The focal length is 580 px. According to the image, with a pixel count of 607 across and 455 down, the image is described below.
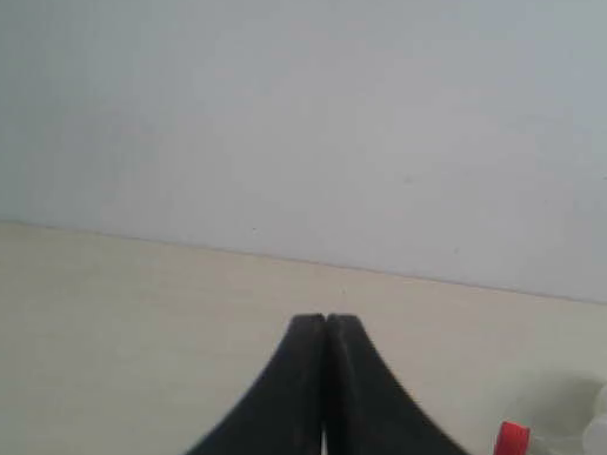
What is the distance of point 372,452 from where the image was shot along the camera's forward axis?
0.232 feet

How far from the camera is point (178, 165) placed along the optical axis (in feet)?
2.247

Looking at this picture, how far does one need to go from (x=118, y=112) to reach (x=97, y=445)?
1.246ft

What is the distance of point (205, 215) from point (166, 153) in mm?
89

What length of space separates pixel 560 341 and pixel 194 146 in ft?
1.521

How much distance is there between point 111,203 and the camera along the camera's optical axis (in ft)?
2.336

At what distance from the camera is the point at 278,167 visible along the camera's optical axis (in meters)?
0.680

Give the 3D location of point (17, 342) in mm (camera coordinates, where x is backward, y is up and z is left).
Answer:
(-504, -96, 239)

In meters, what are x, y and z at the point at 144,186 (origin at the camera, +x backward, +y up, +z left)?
(-0.700, 0.050, 0.190)

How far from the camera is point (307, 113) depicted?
64.9cm

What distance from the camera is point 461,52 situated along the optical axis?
61.2cm

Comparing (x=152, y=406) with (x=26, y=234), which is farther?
(x=26, y=234)

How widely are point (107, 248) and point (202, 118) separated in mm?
190

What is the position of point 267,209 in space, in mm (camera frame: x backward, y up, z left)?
(-704, 22, 44)

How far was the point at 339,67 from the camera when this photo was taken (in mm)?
625

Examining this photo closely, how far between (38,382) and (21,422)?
0.045 metres

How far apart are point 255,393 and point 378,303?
1.892ft

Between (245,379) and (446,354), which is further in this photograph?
(446,354)

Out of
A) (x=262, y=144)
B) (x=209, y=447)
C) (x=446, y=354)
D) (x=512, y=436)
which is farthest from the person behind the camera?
(x=262, y=144)

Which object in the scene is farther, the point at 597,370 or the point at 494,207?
the point at 494,207

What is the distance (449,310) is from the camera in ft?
2.168

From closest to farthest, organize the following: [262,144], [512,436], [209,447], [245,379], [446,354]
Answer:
1. [209,447]
2. [512,436]
3. [245,379]
4. [446,354]
5. [262,144]

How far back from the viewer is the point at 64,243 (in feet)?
2.245
